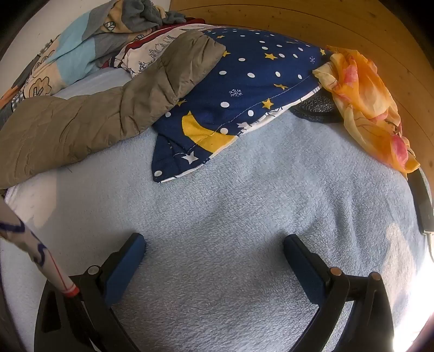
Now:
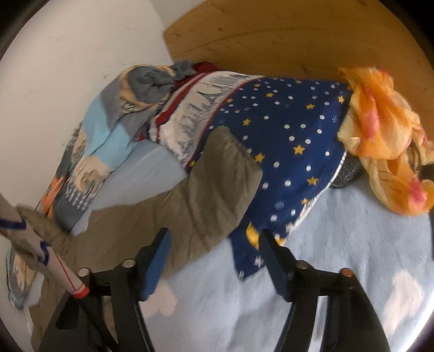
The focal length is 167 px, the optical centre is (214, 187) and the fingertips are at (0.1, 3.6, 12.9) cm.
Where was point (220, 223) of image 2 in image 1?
[151, 98]
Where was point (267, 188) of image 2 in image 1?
[225, 74]
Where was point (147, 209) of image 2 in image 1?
[77, 102]
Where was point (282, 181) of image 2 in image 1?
[244, 72]
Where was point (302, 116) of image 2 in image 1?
[279, 43]
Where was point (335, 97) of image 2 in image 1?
[317, 49]
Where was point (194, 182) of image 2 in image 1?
[141, 79]
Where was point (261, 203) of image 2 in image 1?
[212, 88]
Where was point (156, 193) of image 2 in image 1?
[94, 92]
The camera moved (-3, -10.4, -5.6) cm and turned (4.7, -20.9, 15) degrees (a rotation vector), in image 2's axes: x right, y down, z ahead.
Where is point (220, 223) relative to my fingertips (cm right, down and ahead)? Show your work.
In image 1: (151, 98)
Lens distortion: large, but it mostly cancels out here
With the camera's turn undone = (151, 98) rotated by (-4.7, 20.9, -15) degrees = (199, 131)
Disparity in y = 131 − 223 = -92 px
Pixels from centre = 131 − 187 = -56 px
Depth = (focal length × move down − pixels from centre × move ahead) / disparity = (167 × (-10.4) − (-56) × (-5.6)) / (-92) = (-1736.8 − 313.6) / (-92) = -2050.4 / (-92) = 22.3 cm
Right of the camera = (x − centre x) × depth / focal length = (220 − 214) × 22.3 / 167 = 0.8 cm
Down from the camera = (y − centre y) × depth / focal length = (223 − 187) × 22.3 / 167 = 4.8 cm
From the fingertips = (right, down, depth) − fingertips = (0.8, 4.8, 22.3) − (0.1, 3.6, 12.9) = (0.7, 1.2, 9.4) cm
Between the fingers? no
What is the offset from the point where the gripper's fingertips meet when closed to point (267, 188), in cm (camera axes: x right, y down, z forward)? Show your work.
In image 1: (225, 74)
Lens distortion: too large to triangulate
Estimated depth ≈ 19.1 cm
Right of the camera ≈ 6.3 cm
Down from the camera ≈ 0.1 cm
From the fingertips = (right, down, depth) − fingertips = (6.3, 0.1, 19.1) − (0.1, 3.6, 12.9) = (6.2, -3.5, 6.2) cm
Between the fingers? no
